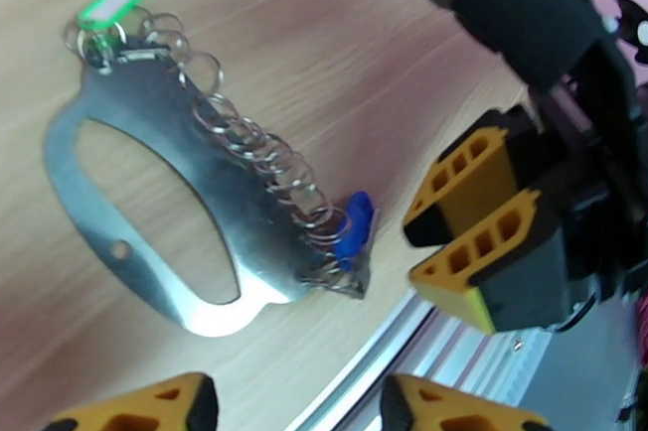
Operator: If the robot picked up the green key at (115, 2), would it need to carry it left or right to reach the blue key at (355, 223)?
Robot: right
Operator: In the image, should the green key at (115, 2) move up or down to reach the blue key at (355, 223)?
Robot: down
